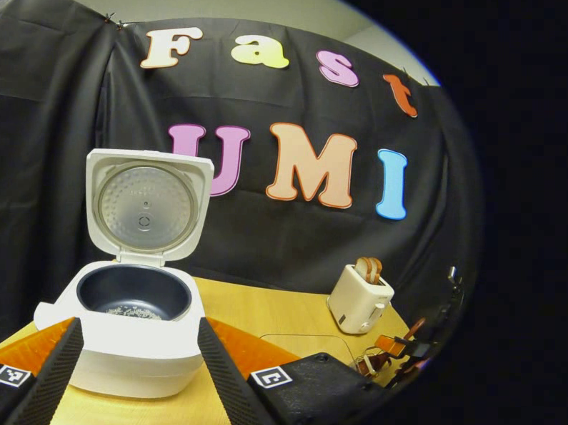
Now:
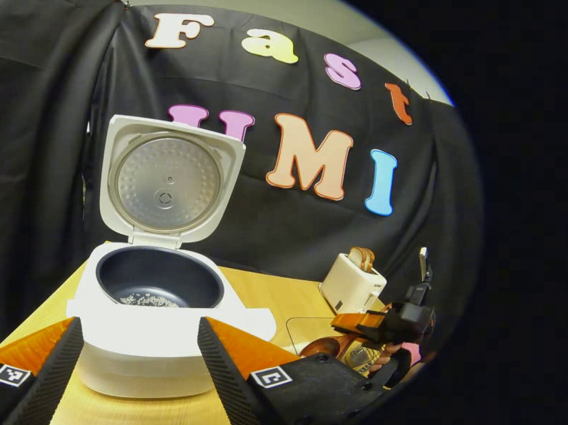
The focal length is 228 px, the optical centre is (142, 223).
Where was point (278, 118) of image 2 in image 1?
[274, 128]
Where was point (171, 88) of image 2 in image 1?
[169, 108]
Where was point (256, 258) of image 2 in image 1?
[263, 272]
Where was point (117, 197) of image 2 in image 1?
[102, 222]
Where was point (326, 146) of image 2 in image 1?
[327, 152]
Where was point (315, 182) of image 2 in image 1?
[319, 192]
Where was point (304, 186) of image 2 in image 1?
[307, 197]
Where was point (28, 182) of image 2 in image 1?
[39, 207]
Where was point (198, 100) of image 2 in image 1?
[195, 118]
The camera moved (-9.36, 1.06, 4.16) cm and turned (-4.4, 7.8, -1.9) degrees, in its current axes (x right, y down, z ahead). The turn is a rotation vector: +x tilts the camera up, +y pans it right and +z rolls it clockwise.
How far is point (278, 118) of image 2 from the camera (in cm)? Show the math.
Match in image 1: (274, 128)
Lens distortion: too large to triangulate
Depth by eye ≈ 63.3 cm
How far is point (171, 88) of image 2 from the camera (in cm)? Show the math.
Match in image 1: (169, 108)
Lens distortion: too large to triangulate
Depth by eye ≈ 72.4 cm
